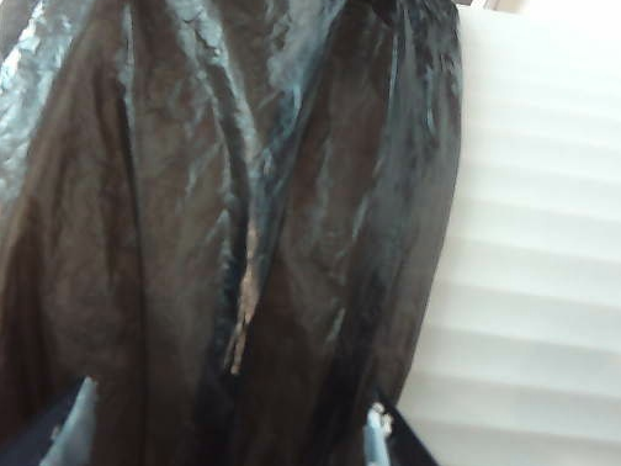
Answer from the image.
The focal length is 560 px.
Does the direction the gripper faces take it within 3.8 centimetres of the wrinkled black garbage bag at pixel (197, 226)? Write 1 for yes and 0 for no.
1
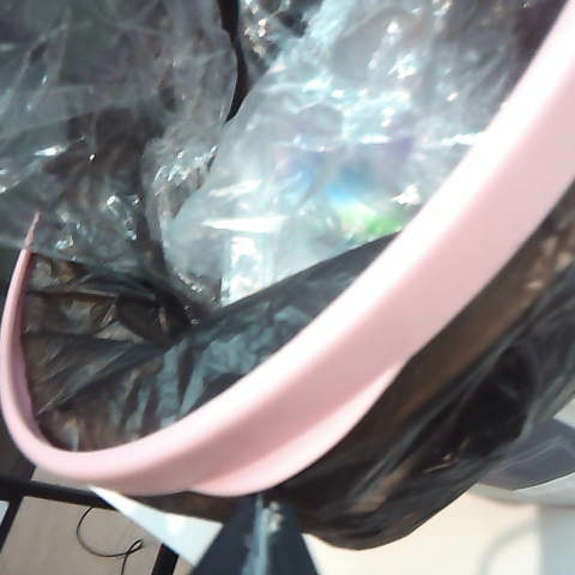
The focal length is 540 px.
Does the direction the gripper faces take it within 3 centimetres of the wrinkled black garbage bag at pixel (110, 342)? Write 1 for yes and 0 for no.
0
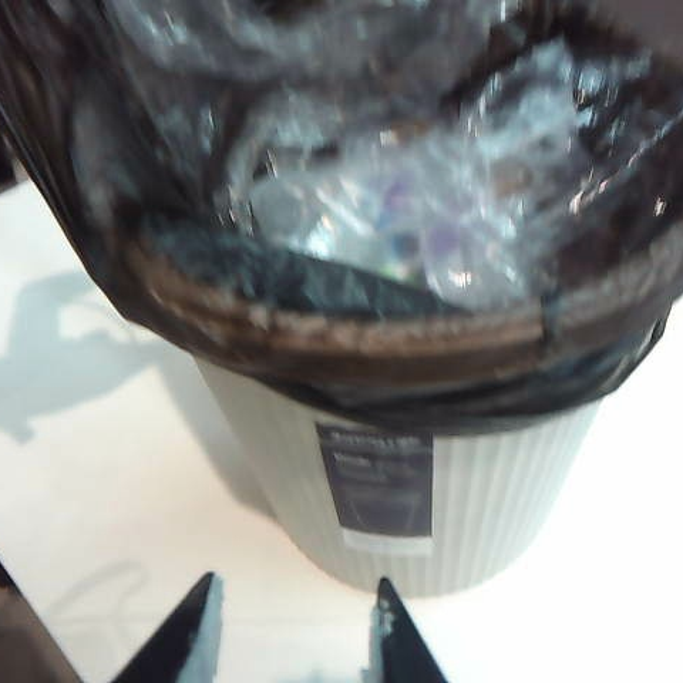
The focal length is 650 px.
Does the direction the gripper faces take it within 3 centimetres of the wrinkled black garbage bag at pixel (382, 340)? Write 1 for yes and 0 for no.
1
